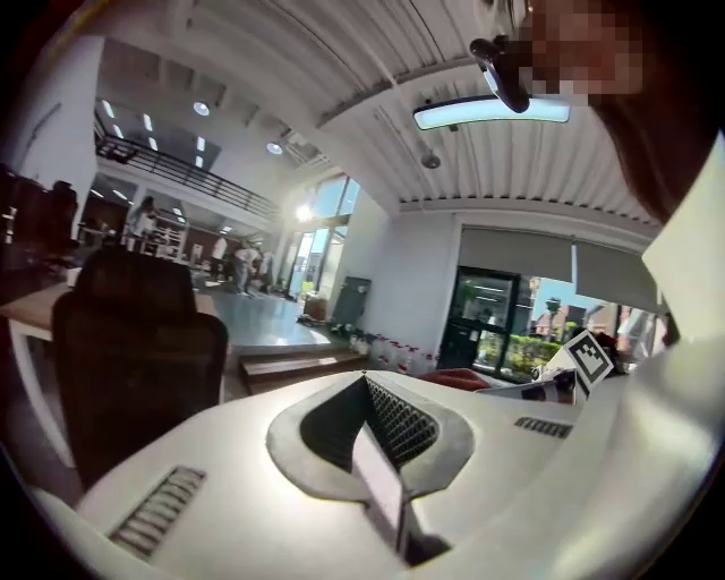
Q: What's the camera's distance to the spot at pixel (509, 276), in metres?
A: The depth is 2.12 m.
Q: Range to the spot at pixel (351, 249), in metres?
A: About 3.80 m from the camera.
Q: From this vantage point, how far off is the spot at pixel (476, 211), in metres?
A: Its depth is about 2.29 m.
Q: What's the z-distance of the spot at pixel (509, 310) from the camera, in metres?
A: That's 2.08 m.
Q: So how far away from us is the spot at pixel (316, 220) in this picture, in metres?
A: Estimated at 5.53 m.
Q: How far from the camera would you say the spot at pixel (342, 211) is, in metres?
A: About 4.78 m from the camera.
Q: So how far is the spot at pixel (476, 211) from the spot at pixel (316, 220), in metres?
A: ~4.88 m
Q: Estimate the camera's range to the spot at pixel (418, 202). Measure in metres.
A: I'd say 2.88 m.
